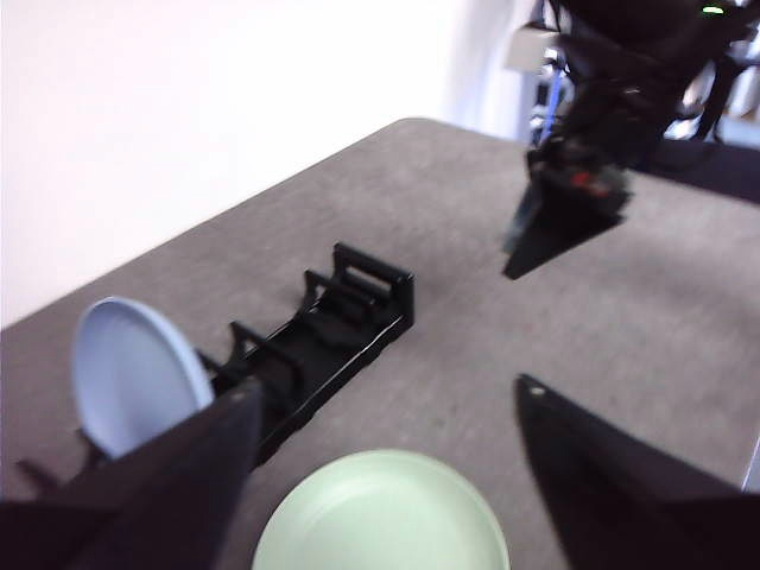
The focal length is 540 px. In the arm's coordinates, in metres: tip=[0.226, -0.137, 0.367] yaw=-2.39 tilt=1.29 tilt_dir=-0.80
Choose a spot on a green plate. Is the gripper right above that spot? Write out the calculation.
Green plate: at (384, 510)
Spot straight below the gripper: below the picture
Offset right in the picture ≈ -0.032 m
Offset up in the picture ≈ 0.176 m
Picture right, in the arm's axes = (cos(yaw), sin(yaw)) = (cos(-2.39), sin(-2.39)) = (-0.731, -0.683)
Picture up, in the arm's axes = (-sin(yaw), cos(yaw)) = (0.683, -0.731)
Move = offset right * picture right + offset up * picture up = -0.032 * (-0.731, -0.683) + 0.176 * (0.683, -0.731) = (0.144, -0.107) m
New position = tip + move = (0.226, -0.137) + (0.144, -0.107) = (0.370, -0.244) m
Distance to move = sqrt(0.144^2 + (-0.107)^2) = 0.179 m
Lined up (within 0.02 m)? 0.179 >= 0.02, so no
